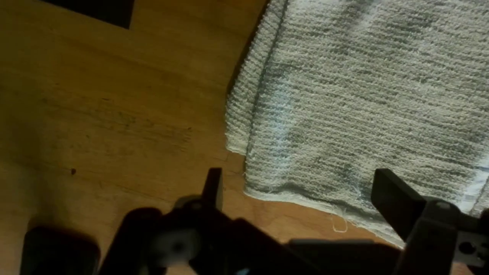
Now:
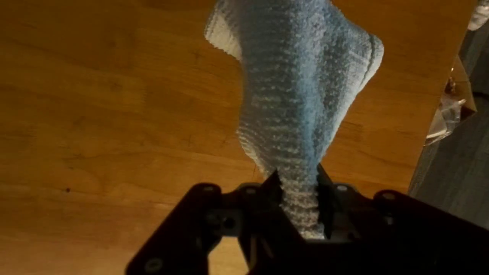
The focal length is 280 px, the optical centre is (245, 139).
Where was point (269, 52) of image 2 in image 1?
moved
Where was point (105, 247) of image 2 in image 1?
out of view
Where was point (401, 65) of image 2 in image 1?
out of view
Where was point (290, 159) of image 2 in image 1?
moved
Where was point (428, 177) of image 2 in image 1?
out of view
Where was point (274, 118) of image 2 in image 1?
moved
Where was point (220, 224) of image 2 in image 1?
on the gripper
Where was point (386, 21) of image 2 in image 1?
out of view
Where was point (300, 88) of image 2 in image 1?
moved
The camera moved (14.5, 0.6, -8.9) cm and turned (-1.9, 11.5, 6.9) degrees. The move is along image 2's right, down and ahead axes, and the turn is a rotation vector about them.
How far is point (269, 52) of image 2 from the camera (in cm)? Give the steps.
Same point in image 1: it moved, so can't triangulate
Depth ≈ 14.8 cm
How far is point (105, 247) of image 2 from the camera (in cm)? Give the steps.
Same point in image 1: out of view, so can't triangulate
Depth ≈ 37.3 cm
